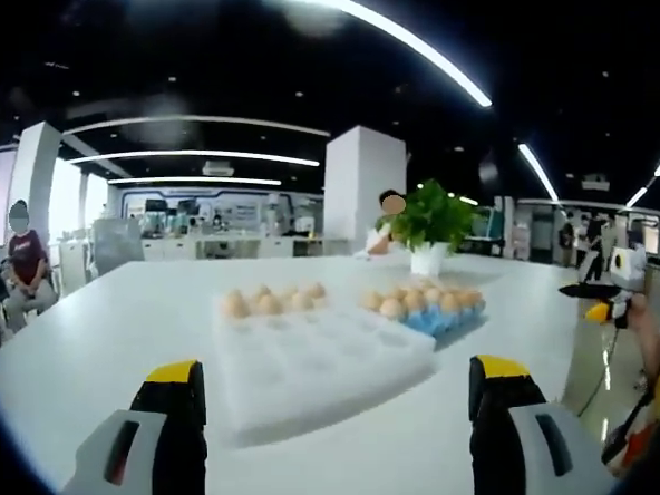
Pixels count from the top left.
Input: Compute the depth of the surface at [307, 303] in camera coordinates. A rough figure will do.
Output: 388 mm, roughly.
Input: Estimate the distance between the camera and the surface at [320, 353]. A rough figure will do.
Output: About 264 mm from the camera.
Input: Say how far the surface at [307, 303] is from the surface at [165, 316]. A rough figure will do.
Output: Just about 268 mm.
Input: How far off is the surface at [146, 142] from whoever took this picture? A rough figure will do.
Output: Maybe 3262 mm.
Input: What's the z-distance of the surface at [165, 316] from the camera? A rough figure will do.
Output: It's roughly 343 mm from the lens.
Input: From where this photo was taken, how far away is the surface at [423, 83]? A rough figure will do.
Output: About 2307 mm.
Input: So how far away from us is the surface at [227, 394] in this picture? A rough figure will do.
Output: I'd say 185 mm.
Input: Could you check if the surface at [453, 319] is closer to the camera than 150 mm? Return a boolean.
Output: False
